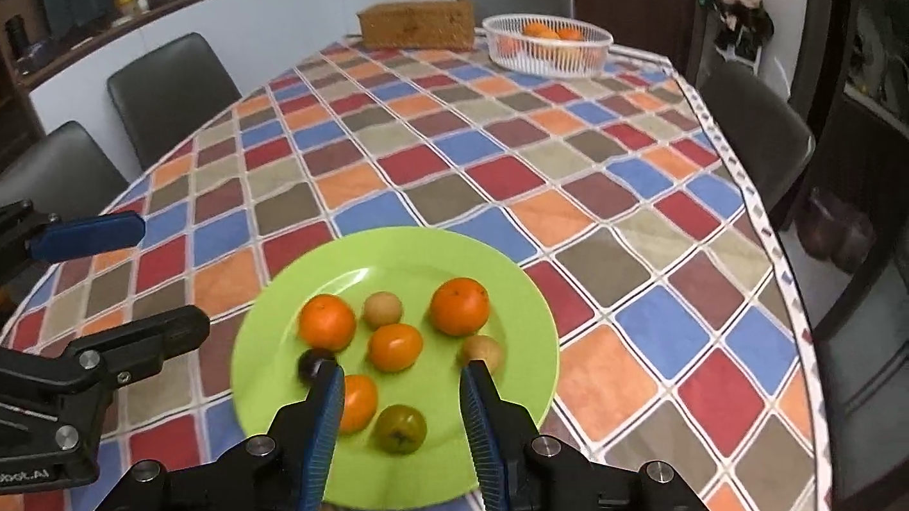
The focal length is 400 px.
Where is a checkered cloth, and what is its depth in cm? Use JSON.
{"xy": [608, 186], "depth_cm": 37.8}
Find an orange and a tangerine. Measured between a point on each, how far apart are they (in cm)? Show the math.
Orange: at (458, 310), depth ≈ 24.9 cm
Tangerine: at (394, 345), depth ≈ 23.9 cm
Offset in the image plane ≈ 4.5 cm
Depth offset = 24.9 − 23.9 = 1.0 cm
Distance = √(offset in the image plane² + depth offset²) = √(4.5² + 1.0²) = 4.6 cm
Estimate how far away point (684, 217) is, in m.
0.33
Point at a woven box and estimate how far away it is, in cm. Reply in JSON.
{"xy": [444, 24], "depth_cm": 73.0}
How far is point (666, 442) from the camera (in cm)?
19.4
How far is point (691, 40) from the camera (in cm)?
140.2
